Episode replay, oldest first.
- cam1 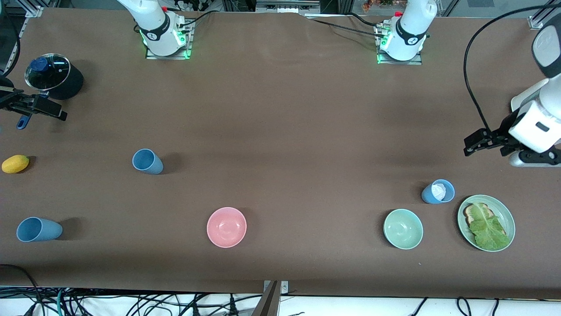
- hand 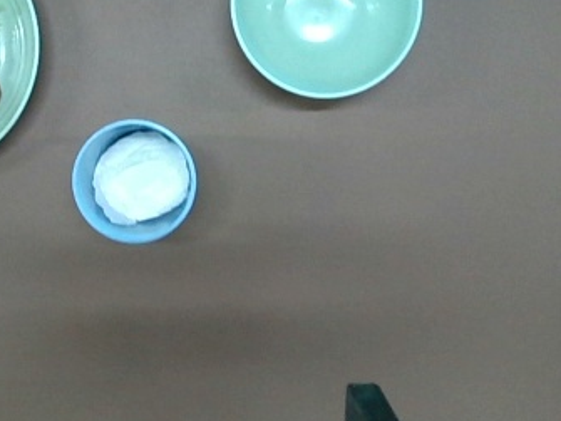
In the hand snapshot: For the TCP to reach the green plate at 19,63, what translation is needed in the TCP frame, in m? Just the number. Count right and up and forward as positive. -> -0.131, 0.102, 0.355
